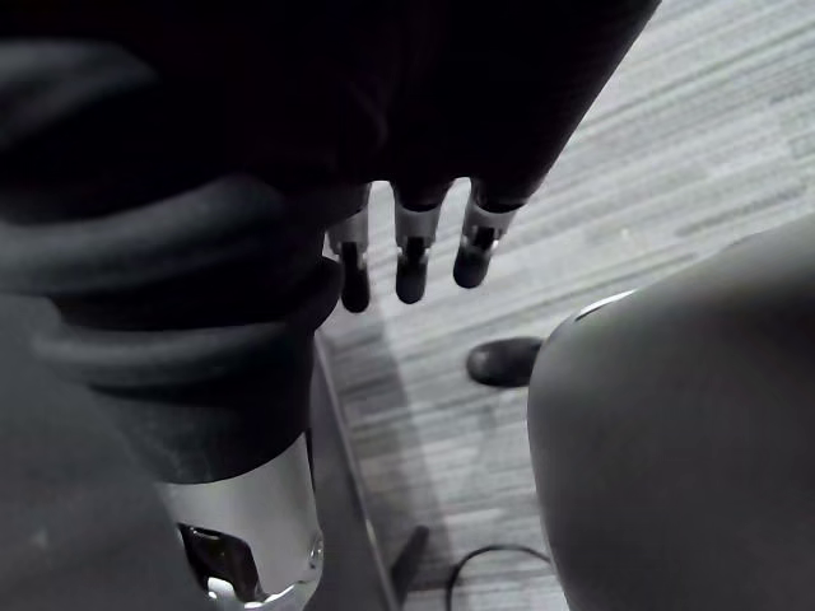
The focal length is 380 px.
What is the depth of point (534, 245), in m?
0.56
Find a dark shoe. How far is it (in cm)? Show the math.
Location: (502, 363)
Opposite edges: (504, 340), (504, 387)
Apparent span = 387 - 340 = 47 px
Physical span ≈ 6.9 cm
Depth = focal length × physical span / apparent span = 380 × 6.9 / 47 = 55.8 cm
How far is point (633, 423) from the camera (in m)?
0.14
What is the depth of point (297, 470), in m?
0.08
